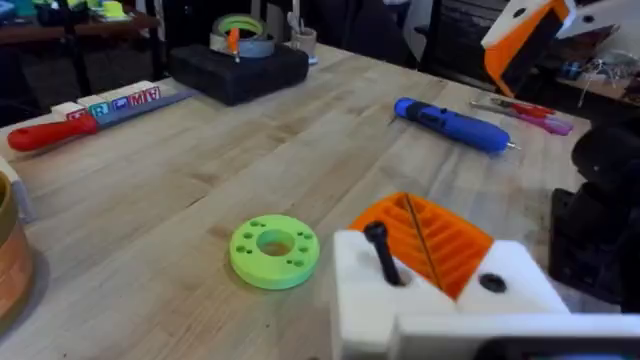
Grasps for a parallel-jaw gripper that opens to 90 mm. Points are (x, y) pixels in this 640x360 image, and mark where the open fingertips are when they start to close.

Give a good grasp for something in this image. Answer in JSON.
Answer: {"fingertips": [[209, 264], [281, 253]]}

